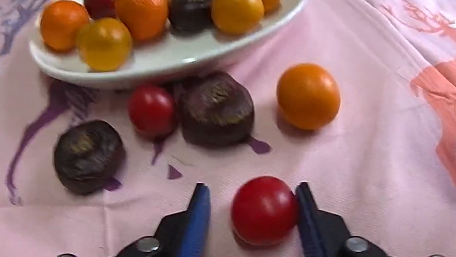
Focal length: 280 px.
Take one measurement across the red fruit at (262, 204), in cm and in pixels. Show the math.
Physical size ≈ 3.1 cm
Edges: (258, 176), (268, 248)
Size in the image = √((268 - 258)² + (248 - 176)²) = 73 px
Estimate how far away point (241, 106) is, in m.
0.149
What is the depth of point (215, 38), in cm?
20.8
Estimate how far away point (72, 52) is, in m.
0.202
